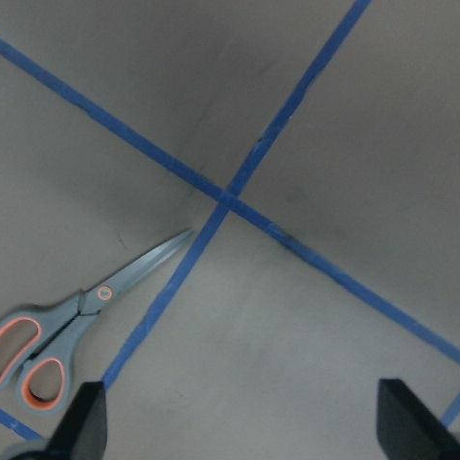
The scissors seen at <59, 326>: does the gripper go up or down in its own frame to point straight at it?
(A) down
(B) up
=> A
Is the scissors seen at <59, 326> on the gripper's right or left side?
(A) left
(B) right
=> A
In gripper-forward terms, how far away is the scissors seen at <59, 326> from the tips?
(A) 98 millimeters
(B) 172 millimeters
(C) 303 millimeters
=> B
